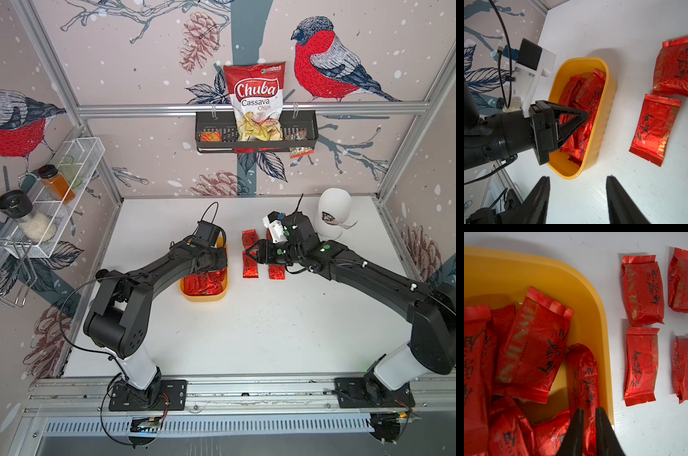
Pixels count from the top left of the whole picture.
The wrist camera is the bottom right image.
For the jaws to reach the edge-on tea bag at (583,375), they need to travel 6 millimetres left, 15 millimetres up and 22 millimetres forward.
Getting the TCP in line with the box at (578,282) takes 11 millimetres left and 82 millimetres up.
The approach-axis offset between the TCP and the box at (578,282) is 54 millimetres.
